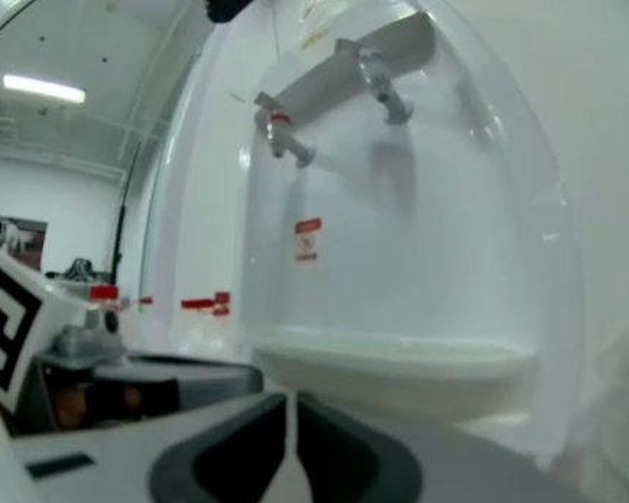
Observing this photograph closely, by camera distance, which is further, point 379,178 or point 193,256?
point 193,256

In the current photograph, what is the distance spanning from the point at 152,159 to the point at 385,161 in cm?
401.7

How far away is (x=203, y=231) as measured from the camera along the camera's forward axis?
63.5 cm

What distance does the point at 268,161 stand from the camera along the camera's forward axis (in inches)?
11.02

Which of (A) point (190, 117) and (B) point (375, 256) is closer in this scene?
(B) point (375, 256)

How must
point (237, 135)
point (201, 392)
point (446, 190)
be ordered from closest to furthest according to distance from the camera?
point (201, 392), point (446, 190), point (237, 135)

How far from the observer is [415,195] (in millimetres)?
160

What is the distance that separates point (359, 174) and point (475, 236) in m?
0.110

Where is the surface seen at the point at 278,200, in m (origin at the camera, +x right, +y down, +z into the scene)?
(-0.042, -0.062, 0.260)

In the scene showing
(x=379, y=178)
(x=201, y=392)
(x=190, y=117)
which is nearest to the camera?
(x=201, y=392)

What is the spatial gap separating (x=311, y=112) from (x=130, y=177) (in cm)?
168.0

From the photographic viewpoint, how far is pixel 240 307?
22.1 centimetres

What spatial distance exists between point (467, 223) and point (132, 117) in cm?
409.7

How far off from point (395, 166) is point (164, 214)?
63.0 centimetres

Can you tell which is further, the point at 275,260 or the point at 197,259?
the point at 197,259

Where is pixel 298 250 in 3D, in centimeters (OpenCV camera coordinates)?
(-1.6, -0.1, 22.3)

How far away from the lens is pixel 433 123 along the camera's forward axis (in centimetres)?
16.0

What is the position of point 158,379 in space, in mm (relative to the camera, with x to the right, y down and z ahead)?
(-84, 67, 86)

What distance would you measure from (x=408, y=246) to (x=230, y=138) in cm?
85.9

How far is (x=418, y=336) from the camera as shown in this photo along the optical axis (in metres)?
0.136

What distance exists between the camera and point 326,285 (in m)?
0.193

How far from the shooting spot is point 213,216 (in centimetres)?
67.2

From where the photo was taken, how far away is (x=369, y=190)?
0.187m
